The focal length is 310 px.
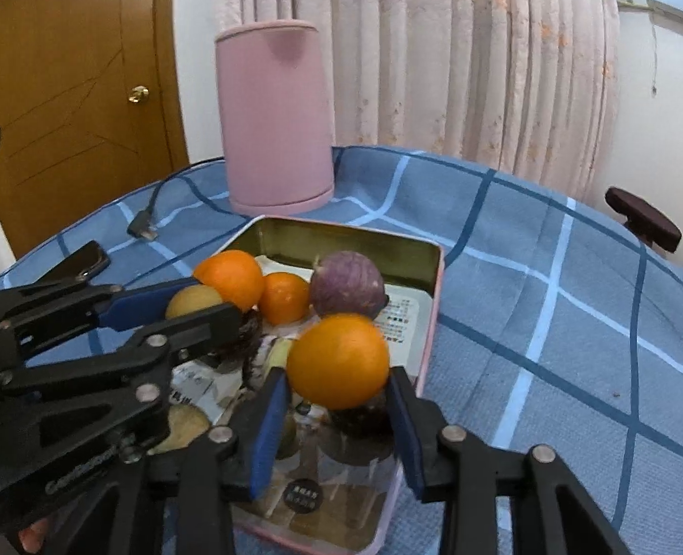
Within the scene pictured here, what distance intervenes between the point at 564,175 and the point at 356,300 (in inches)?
80.75

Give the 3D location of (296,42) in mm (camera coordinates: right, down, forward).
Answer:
(-44, -241, 245)

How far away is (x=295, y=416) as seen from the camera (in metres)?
0.156

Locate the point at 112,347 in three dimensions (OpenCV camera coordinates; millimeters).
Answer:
(-174, 51, 184)

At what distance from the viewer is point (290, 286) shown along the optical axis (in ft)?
0.653

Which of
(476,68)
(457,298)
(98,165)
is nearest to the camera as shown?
(457,298)

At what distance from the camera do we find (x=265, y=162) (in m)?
0.318

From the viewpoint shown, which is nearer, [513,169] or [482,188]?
[482,188]

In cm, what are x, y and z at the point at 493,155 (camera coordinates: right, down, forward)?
(66.5, -54.5, 116.3)

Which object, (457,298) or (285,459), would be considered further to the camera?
(457,298)

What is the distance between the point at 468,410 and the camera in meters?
0.156

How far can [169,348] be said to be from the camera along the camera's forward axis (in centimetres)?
9.6

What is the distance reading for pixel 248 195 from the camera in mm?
342

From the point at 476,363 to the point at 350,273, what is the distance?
10.2cm

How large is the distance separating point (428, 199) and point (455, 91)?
1008mm

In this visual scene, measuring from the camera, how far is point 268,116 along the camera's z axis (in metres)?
0.288

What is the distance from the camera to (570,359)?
0.584 ft

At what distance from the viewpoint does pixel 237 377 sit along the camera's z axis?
6.86 inches

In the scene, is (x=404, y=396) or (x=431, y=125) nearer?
(x=404, y=396)

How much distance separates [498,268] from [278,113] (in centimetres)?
26.8

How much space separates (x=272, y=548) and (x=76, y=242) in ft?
1.358

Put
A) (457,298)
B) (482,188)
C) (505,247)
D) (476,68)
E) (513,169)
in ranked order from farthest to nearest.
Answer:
(513,169)
(476,68)
(482,188)
(505,247)
(457,298)

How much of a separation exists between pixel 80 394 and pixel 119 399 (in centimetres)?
1.9
